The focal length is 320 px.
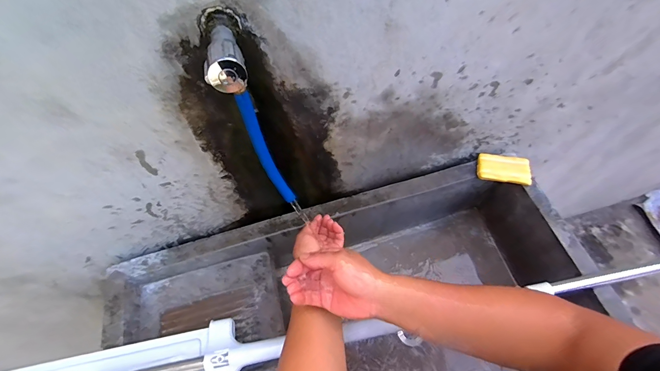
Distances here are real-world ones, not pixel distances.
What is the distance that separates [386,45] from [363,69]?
4.0cm

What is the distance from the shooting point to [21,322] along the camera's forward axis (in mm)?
744

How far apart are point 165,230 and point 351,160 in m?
0.370

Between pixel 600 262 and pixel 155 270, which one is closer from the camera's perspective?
pixel 155 270

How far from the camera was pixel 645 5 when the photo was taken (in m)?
0.446

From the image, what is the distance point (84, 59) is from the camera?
29.8 centimetres

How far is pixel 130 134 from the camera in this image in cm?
38.5

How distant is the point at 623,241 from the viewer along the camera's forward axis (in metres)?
1.287

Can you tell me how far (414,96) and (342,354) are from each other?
0.375 meters

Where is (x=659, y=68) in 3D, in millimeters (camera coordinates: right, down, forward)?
(615, -219, 589)

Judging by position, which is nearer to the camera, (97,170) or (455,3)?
(455,3)

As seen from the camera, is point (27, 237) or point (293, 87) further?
point (27, 237)

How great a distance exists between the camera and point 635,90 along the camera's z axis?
0.624 meters

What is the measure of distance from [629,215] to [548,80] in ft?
3.981

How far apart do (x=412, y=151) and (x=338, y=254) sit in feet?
0.993

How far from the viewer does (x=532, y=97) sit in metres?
0.562

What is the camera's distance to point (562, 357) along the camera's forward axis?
314 millimetres

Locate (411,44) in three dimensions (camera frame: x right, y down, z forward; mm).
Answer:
(103, -177, 396)

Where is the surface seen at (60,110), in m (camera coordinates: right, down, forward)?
(-0.282, -0.079, 0.330)

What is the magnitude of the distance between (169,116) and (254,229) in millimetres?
300

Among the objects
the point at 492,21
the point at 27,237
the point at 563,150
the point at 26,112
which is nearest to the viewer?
the point at 26,112

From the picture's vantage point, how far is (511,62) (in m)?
0.471

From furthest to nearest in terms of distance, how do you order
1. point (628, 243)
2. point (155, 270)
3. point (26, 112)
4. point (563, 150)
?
point (628, 243)
point (563, 150)
point (155, 270)
point (26, 112)
